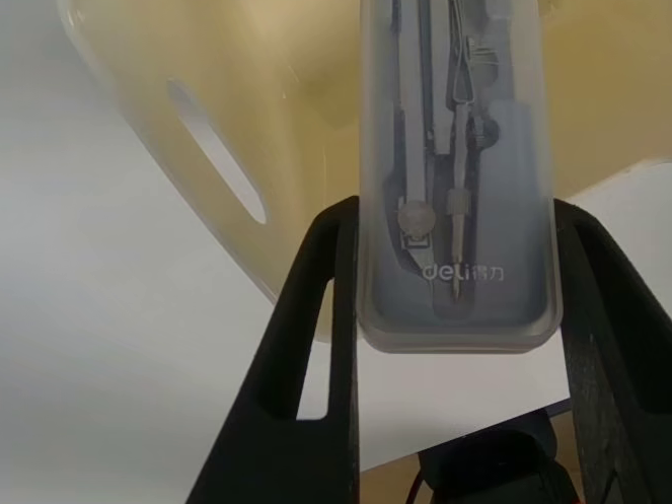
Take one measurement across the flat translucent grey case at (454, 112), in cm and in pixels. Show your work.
Physical size: about 3.4 cm
Edge pixels: (361, 112), (547, 112)
Apparent size = 547 - 361 = 186 px
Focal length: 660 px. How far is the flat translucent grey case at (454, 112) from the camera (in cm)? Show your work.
Depth = focal length * physical size / apparent size = 660 * 3.4 / 186 = 12.1 cm
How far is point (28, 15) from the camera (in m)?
0.24
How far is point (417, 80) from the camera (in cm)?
11.9
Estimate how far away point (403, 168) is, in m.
0.12
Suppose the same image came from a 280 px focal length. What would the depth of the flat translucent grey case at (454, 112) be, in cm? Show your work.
Depth = focal length * physical size / apparent size = 280 * 3.4 / 186 = 5.1 cm
